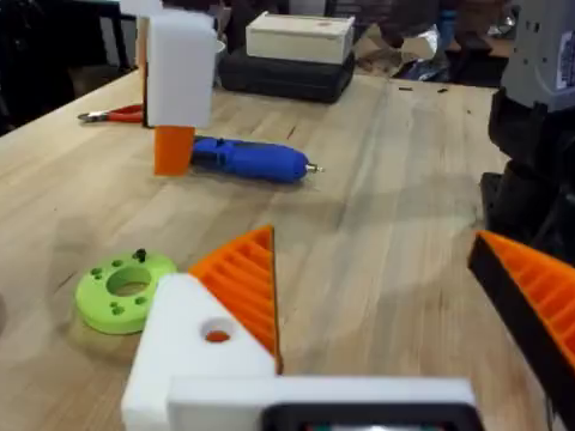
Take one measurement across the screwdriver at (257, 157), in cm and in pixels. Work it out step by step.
Physical size ≈ 4.4 cm
Opposite edges: (255, 177), (260, 143)
Apparent size = √((260 - 255)² + (177 - 143)²) = 34 px
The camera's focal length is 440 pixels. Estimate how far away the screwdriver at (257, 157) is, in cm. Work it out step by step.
Depth = focal length · physical size / apparent size = 440 · 4.4 / 34 = 56.9 cm
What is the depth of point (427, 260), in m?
0.44
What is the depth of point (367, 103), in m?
0.80
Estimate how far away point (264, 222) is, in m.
0.49
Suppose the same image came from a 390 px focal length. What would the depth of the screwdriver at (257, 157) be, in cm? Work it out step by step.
Depth = focal length · physical size / apparent size = 390 · 4.4 / 34 = 50.5 cm
